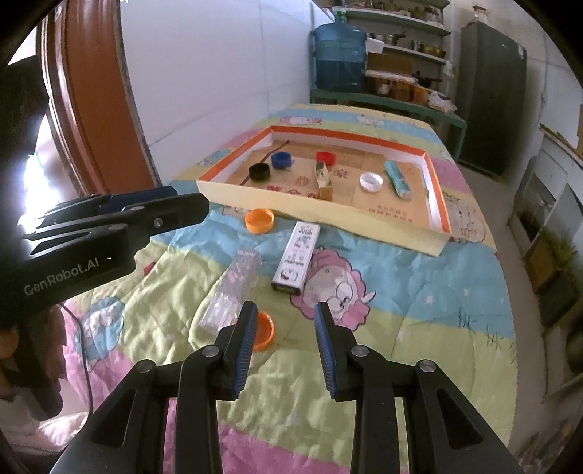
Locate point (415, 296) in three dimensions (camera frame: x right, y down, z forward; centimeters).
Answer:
(11.2, 4.1, 17.2)

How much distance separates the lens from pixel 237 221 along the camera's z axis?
0.25 m

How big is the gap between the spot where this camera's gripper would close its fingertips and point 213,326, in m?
0.06

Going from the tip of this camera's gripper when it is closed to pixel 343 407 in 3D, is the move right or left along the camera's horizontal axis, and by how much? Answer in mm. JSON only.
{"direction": "right", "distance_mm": 36}

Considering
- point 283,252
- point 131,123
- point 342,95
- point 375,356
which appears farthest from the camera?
point 342,95

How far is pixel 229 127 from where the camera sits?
441 mm

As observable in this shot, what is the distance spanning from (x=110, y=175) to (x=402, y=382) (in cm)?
36.2

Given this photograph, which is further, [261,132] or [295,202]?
[261,132]

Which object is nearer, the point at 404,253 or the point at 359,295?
the point at 359,295

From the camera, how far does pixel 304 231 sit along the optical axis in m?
0.22

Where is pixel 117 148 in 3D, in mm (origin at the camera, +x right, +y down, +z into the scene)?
(-234, -139, 221)

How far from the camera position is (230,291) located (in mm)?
169

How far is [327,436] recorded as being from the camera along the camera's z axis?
106mm

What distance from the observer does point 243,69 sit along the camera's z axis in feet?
1.35

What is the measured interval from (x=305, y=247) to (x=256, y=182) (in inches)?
5.73

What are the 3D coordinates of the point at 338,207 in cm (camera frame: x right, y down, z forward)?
(4.9, -4.0, 20.8)

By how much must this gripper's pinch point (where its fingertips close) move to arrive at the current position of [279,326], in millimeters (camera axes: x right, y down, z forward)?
(-7, 22, 36)

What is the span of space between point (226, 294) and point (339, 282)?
94 mm

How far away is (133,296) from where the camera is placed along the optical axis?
185 millimetres

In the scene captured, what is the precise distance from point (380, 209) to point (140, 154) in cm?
34.4

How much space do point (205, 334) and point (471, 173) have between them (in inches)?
87.72

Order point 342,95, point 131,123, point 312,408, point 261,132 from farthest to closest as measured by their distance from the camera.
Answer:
1. point 342,95
2. point 261,132
3. point 131,123
4. point 312,408

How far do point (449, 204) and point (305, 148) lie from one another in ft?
0.85

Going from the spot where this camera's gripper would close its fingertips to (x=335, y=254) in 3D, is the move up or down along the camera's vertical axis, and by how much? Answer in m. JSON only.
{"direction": "up", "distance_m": 0.032}

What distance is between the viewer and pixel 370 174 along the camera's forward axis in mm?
278

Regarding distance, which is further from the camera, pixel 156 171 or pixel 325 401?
pixel 156 171

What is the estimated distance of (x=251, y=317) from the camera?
10.4 centimetres
